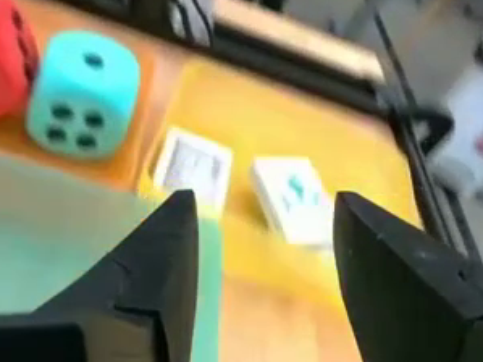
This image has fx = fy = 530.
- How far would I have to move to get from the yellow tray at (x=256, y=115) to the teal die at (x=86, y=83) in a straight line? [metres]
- ~0.209 metres
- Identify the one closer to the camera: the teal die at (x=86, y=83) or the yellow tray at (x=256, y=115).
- the teal die
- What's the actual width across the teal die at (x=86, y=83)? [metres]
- ~0.078 metres
